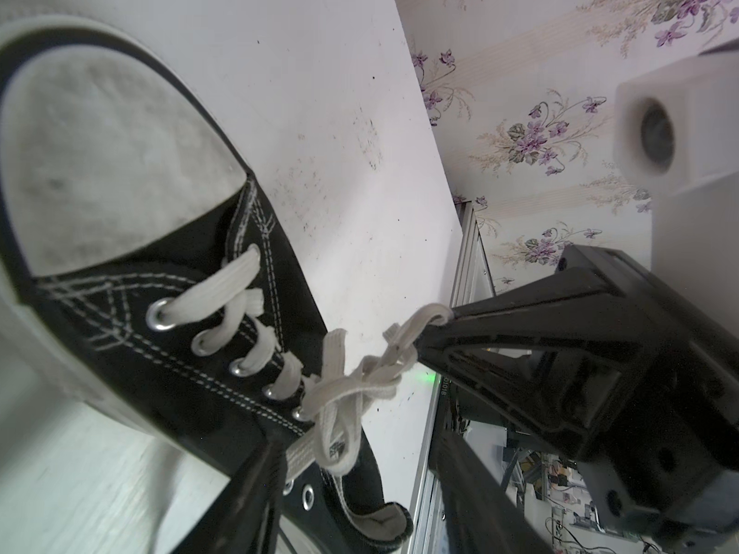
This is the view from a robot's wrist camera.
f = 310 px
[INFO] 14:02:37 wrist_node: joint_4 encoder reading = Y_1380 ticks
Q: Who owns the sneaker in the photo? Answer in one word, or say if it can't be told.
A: Unknown
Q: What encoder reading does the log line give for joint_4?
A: Y_1380 ticks
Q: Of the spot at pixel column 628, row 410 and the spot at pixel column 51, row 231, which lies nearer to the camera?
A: Closer: the spot at pixel column 51, row 231
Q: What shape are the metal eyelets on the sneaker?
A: Round rings
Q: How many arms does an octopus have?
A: An octopus has eight arms.
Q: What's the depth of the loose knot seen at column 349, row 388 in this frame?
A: That's 11.0 centimetres.
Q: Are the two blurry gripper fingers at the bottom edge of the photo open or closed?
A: Open
